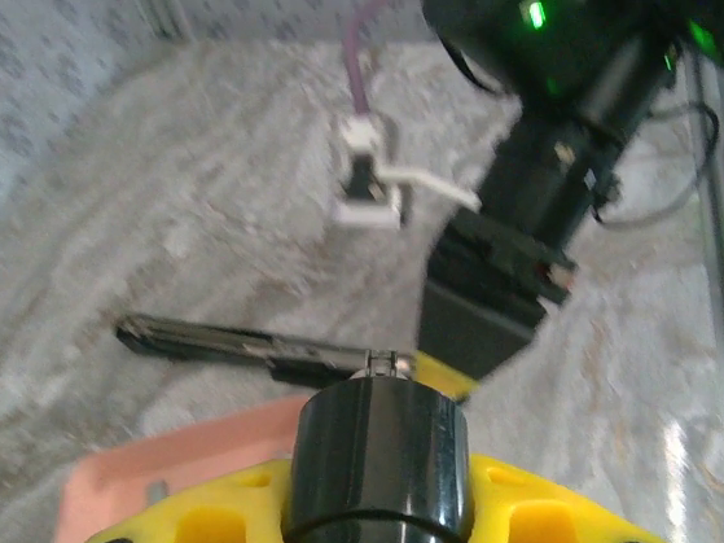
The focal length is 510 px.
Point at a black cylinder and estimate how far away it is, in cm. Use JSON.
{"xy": [378, 521], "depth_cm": 6.5}
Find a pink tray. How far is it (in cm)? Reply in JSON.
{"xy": [105, 491], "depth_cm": 35.8}
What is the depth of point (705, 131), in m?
0.491
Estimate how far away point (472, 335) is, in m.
0.239
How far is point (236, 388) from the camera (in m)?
0.402
